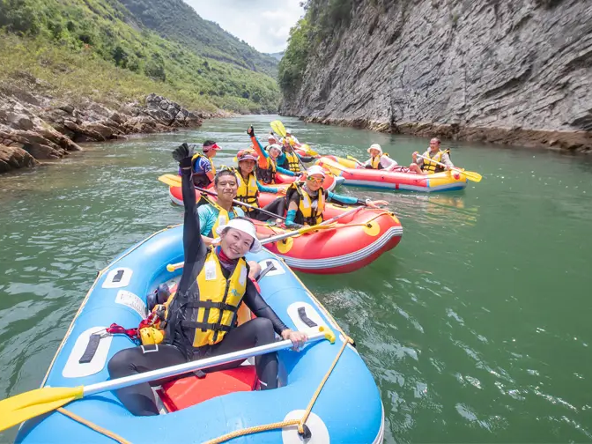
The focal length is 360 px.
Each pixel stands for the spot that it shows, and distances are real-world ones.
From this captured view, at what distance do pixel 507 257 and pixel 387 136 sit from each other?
17.1m

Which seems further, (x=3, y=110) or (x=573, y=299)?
(x=3, y=110)

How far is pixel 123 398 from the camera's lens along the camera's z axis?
199 centimetres

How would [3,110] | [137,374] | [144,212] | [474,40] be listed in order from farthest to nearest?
[474,40] > [3,110] > [144,212] > [137,374]

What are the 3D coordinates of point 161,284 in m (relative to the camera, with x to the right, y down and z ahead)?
(-1.25, 0.59, 3.40)

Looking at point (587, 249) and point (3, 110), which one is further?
point (3, 110)

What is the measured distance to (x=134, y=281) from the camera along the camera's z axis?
3.28 metres

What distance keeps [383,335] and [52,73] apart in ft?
82.9

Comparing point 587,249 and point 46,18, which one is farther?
point 46,18

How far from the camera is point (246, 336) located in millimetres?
2413

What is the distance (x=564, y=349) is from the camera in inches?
122

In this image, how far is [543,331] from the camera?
131 inches

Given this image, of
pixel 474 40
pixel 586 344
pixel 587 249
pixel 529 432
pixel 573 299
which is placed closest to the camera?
pixel 529 432

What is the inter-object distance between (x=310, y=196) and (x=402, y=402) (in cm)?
288

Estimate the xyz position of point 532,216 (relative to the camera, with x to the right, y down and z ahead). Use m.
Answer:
(4.17, -0.10, 6.38)

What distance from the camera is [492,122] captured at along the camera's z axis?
49.0 feet

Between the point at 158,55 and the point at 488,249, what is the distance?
6486 centimetres

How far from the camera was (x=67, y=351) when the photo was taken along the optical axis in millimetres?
2294

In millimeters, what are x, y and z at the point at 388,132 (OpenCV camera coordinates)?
(5680, -5454, 22162)

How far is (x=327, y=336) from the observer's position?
2.36 m

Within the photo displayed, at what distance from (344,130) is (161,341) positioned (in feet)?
78.8

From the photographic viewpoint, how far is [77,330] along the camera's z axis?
252 cm

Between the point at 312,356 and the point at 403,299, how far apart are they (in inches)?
78.4
